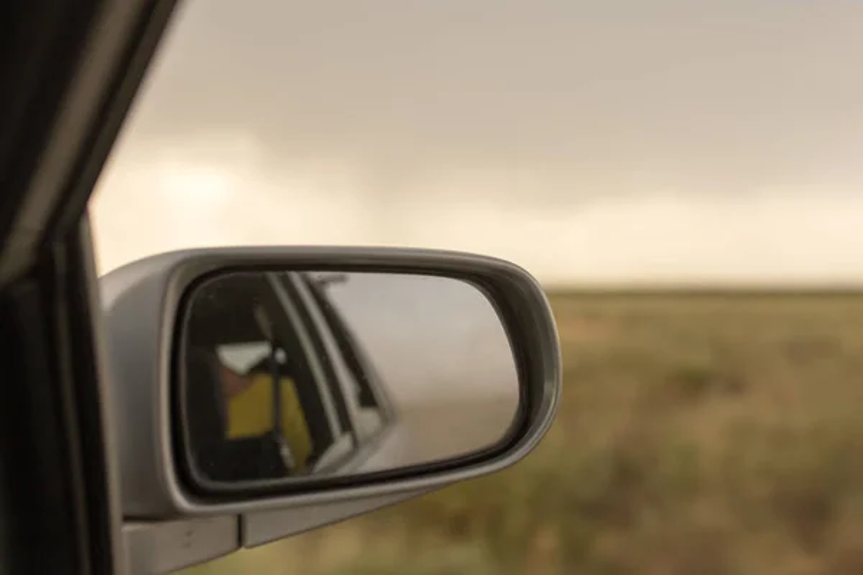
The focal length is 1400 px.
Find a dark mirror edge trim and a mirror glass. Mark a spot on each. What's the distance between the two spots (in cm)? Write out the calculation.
Dark mirror edge trim: pixel (358, 259), depth: about 66.3 cm
Mirror glass: pixel (340, 375), depth: about 72.9 cm
Gap across the image: about 6.1 cm
Depth gap = 72.9 - 66.3 = 6.6 cm
Straight-line distance = sqrt(gap across the image^2 + depth gap^2) = sqrt(6.1^2 + 6.6^2) = 9.0 cm
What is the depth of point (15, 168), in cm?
49.3
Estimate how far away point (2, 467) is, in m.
0.572
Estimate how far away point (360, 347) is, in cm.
75.1
